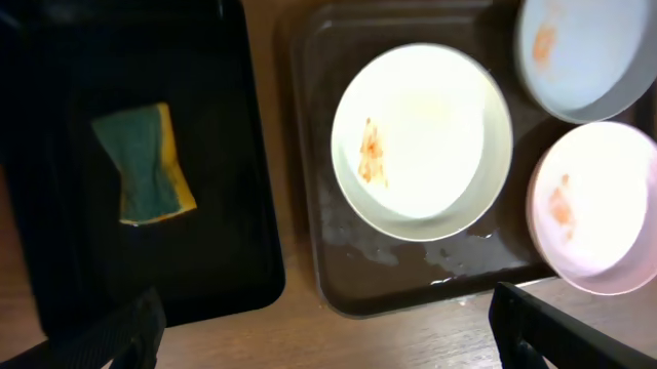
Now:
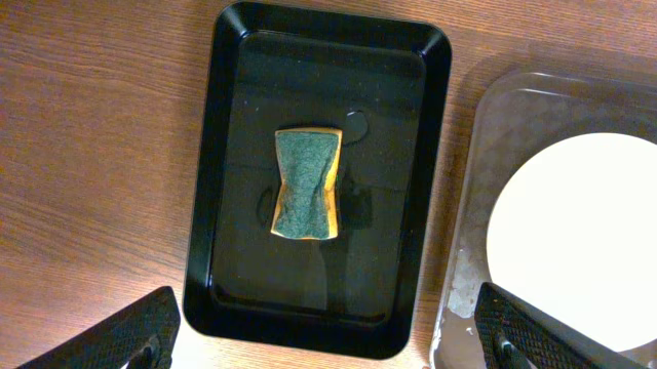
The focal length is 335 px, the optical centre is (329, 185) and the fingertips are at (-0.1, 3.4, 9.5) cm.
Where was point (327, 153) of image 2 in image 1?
[154, 127]
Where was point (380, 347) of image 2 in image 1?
[269, 295]
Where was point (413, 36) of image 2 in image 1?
out of view
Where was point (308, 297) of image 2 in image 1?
[192, 275]
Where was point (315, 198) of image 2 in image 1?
[155, 175]
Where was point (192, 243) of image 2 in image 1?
[30, 260]
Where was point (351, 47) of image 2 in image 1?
[147, 16]
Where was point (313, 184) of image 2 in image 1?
[149, 162]
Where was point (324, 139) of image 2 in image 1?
[146, 115]
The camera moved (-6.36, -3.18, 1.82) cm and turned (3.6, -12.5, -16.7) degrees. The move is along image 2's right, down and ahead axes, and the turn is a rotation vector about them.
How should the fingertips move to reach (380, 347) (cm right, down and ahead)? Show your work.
In image 1: (269, 295)
Lens distortion: small
Without the rotation = (269, 295) rotated by (-3.6, 12.5, 16.7) degrees = (309, 304)
Parallax in x = 309 - 380 = -71 px
Pixels from centre = 309 - 329 = -20 px
Depth = (focal length × move right - pixels from centre × move ahead) / parallax = (335 × (-6.36) - (-20) × 1.82) / (-71) = (-2130.6 - (-36.4)) / (-71) = -2094.2 / (-71) = 29.5 cm
Right of the camera ≈ 4.5 cm
Down from the camera ≈ 14.4 cm
Offset = (right, down, depth) - fingertips = (4.5, 14.4, 29.5) - (-0.1, 3.4, 9.5) = (4.6, 11.0, 20.0) cm
Would closing now pinch that exact spot? no
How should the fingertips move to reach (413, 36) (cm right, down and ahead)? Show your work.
In image 1: out of view, so can't triangulate
Depth by eye ≈ 27.7 cm
Right of the camera ≈ 7.0 cm
Down from the camera ≈ -12.5 cm
Offset = (right, down, depth) - fingertips = (7.0, -12.5, 27.7) - (-0.1, 3.4, 9.5) = (7.1, -15.9, 18.2) cm
Would closing now pinch that exact spot? no
